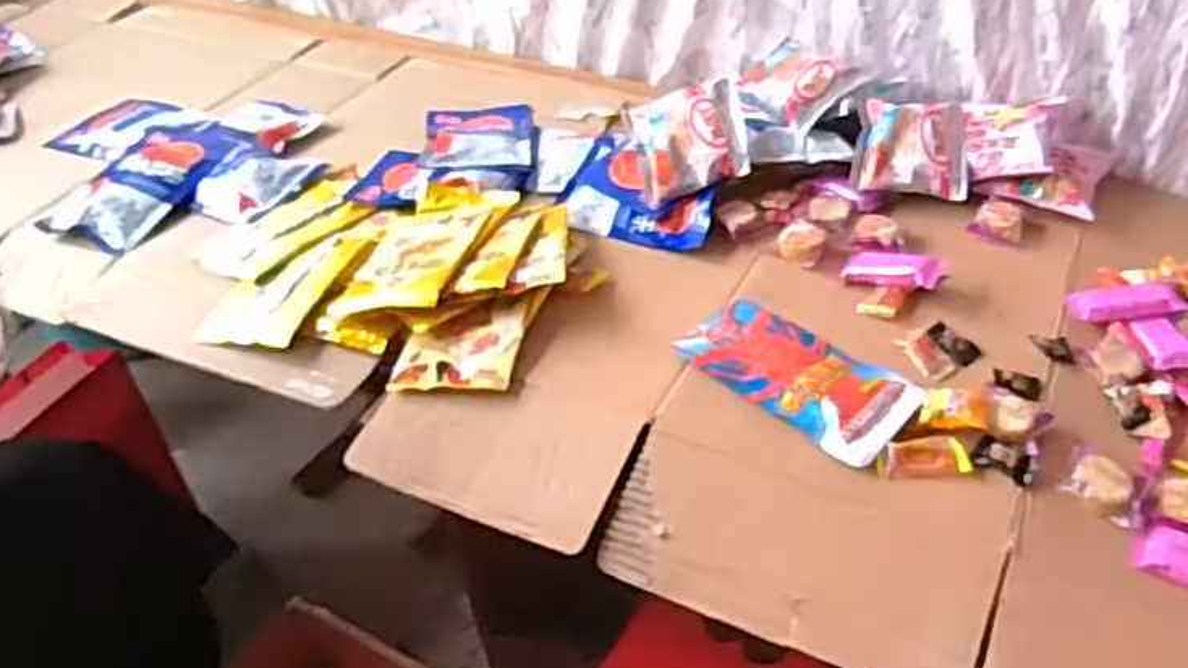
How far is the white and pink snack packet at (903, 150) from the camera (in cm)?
98.1
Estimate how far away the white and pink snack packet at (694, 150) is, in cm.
95.9
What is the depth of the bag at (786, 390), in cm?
77.7
